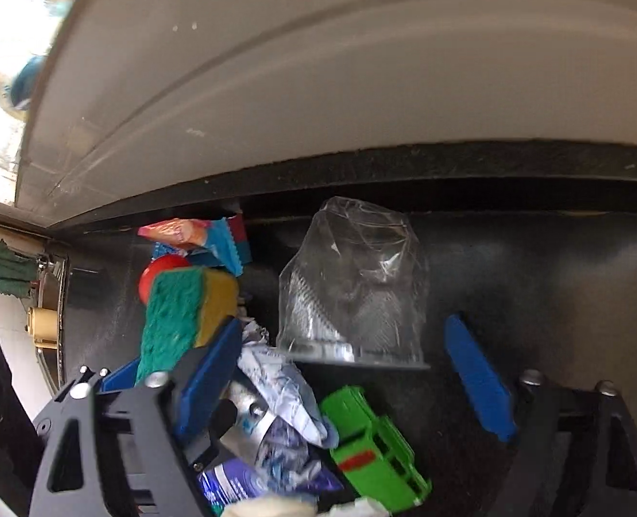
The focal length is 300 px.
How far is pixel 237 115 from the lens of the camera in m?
0.11

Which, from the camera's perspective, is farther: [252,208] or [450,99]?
[252,208]

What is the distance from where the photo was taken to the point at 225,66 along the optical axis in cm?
7.9

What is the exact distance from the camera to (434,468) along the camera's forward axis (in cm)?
11.8

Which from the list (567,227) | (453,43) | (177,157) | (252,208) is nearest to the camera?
(453,43)

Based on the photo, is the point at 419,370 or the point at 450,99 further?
the point at 419,370

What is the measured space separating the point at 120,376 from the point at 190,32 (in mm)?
195

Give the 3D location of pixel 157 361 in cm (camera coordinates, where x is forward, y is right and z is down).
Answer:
(13.9, -8.9, 5.7)

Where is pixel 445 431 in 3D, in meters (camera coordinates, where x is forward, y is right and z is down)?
(0.120, 0.061, 0.089)

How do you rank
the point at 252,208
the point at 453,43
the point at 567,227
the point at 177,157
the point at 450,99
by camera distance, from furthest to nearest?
the point at 252,208 > the point at 177,157 > the point at 567,227 > the point at 450,99 > the point at 453,43

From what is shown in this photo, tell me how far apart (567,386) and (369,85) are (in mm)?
158

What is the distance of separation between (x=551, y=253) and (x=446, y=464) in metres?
0.12

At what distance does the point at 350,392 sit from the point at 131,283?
27.2cm

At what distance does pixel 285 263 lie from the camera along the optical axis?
0.18 m

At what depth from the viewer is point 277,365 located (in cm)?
14.0

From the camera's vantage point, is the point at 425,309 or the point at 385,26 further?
the point at 425,309

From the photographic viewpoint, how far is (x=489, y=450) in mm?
107

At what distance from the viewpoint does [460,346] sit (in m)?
0.10

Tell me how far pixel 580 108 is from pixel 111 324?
448mm

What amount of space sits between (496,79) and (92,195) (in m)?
0.34

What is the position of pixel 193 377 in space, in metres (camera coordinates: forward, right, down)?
(0.084, -0.041, 0.039)

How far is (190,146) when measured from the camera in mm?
137

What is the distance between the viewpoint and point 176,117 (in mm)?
110
